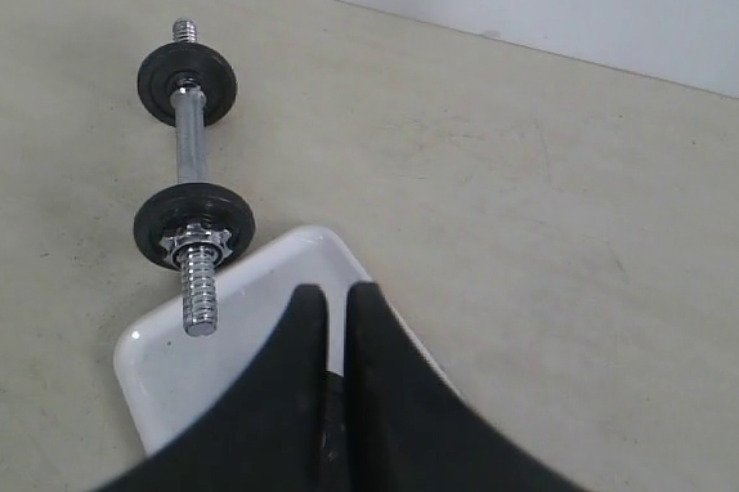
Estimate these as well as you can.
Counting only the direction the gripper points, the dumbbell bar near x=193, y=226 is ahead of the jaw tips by 32 cm.
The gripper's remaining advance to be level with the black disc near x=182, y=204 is 32 cm.
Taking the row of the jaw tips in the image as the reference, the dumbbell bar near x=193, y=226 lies above it.
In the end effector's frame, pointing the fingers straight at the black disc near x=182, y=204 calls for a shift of 11 cm to the left and 12 cm down.
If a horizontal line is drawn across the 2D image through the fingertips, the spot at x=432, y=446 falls below it.
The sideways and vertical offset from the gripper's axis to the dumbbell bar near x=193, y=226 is 11 cm to the left and 14 cm down.
